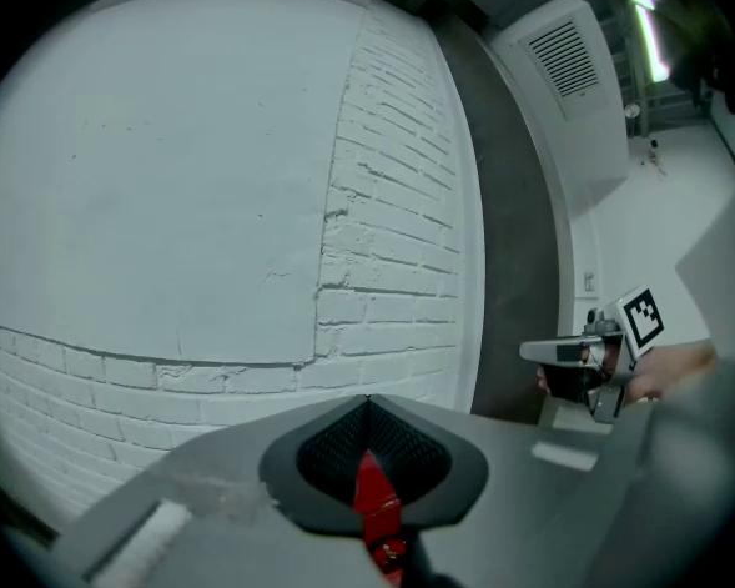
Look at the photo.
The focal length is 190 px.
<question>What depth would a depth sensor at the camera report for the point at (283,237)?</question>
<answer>It's roughly 278 mm from the lens.</answer>
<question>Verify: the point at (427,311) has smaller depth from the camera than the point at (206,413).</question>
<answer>no</answer>
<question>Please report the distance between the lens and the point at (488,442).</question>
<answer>Looks like 50 mm.</answer>
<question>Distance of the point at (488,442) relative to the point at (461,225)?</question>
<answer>Best guess: 539 mm.</answer>
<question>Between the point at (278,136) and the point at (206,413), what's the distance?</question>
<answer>I'd say 497 mm.</answer>
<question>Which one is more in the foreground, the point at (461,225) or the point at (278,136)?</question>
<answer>The point at (278,136) is nearer the lens.</answer>
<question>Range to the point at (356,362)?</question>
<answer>The depth is 342 mm.</answer>
